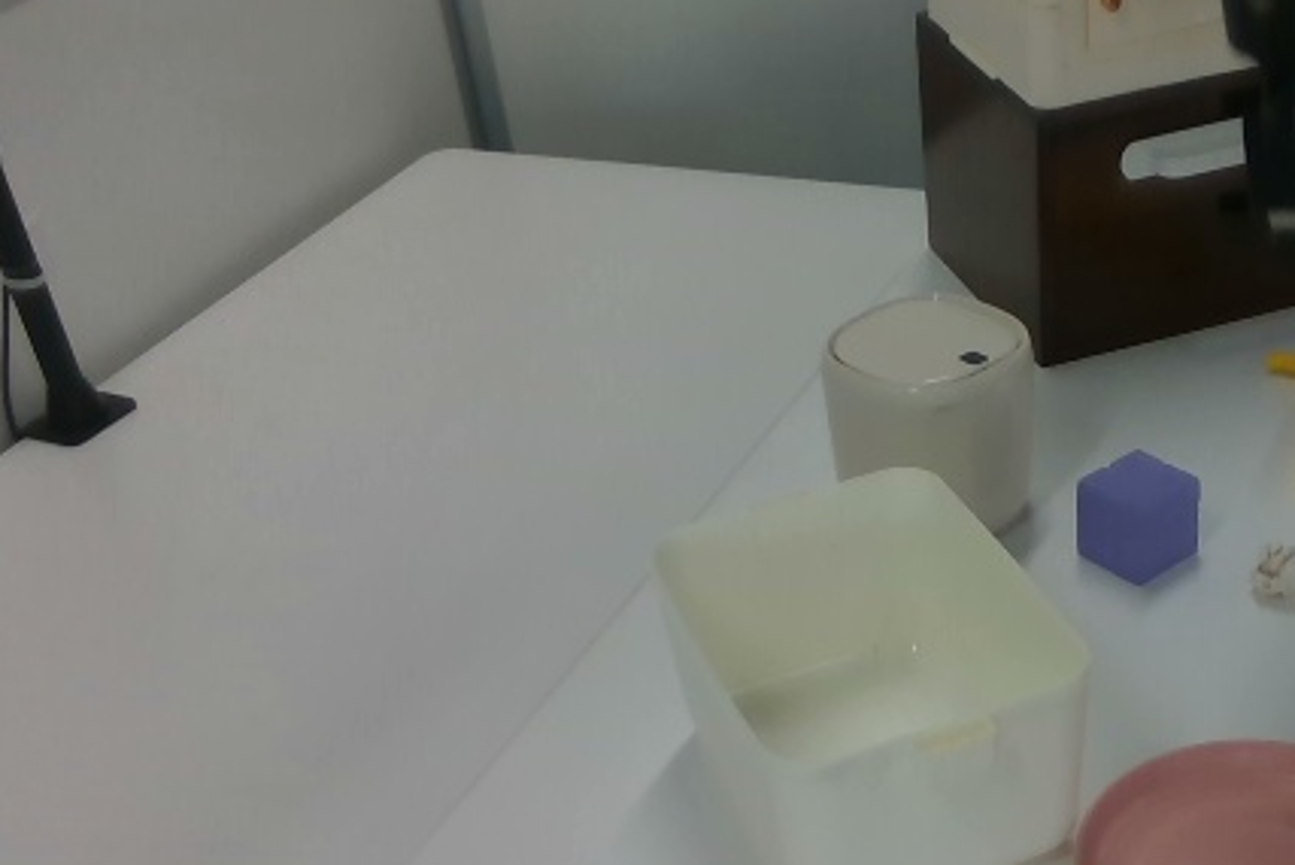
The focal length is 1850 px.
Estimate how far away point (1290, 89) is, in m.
0.999
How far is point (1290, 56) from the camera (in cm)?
98.8
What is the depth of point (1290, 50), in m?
0.986
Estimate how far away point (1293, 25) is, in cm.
97.5
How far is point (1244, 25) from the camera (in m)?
0.989
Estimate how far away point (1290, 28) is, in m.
0.977
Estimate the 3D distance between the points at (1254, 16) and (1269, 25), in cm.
0.9
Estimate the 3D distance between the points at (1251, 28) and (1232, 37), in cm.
1.9
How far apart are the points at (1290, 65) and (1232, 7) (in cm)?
4.3
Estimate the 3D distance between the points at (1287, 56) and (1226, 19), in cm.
4.1
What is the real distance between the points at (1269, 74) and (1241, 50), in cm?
2.0
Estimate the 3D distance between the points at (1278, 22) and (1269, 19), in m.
0.005
